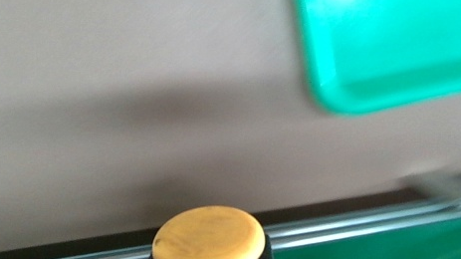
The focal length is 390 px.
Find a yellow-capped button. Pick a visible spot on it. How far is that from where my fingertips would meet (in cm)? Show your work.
Where the fingertips would meet: pixel (217, 257), depth: about 16.4 cm
Yellow-capped button: pixel (205, 247), depth: about 12.5 cm
Forward = object depth - fingertip depth = 12.5 - 16.4 = -3.9 cm
Right of the fingertips: about -0.1 cm
Down from the fingertips: about -1.7 cm
Distance = sqrt(forward^2 + right^2 + down^2) = sqrt((-3.9)^2 + (-0.1)^2 + (-1.7)^2) = 4.3 cm
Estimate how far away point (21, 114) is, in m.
0.272
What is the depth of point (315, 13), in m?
0.270
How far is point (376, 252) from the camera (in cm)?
23.5
